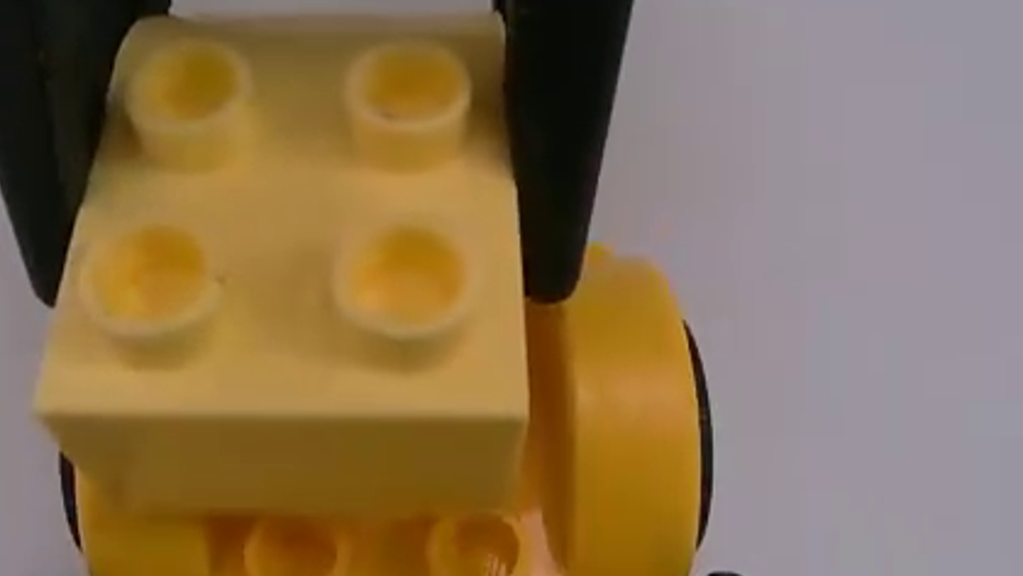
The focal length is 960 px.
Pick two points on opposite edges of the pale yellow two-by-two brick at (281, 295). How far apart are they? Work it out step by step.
Real size ≈ 3.9 cm
Endpoints: (281, 18), (281, 513)
Size in pixels = 513 − 18 = 495 px
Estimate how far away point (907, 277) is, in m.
0.129
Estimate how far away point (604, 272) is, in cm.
9.1
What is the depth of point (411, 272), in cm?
6.6
